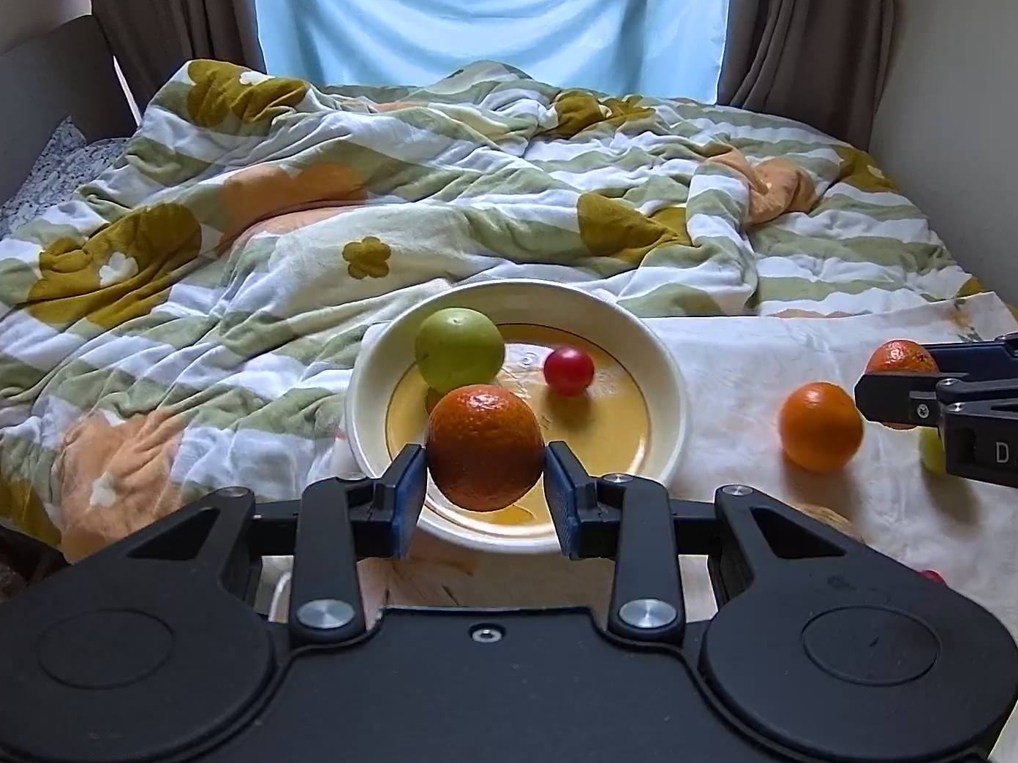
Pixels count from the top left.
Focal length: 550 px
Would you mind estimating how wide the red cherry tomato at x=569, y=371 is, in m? 0.030 m
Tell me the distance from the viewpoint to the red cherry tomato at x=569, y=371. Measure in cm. 32.1 cm
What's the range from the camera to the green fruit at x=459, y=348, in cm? 31.1 cm
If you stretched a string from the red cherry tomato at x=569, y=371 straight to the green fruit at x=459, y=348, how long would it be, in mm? 67 mm
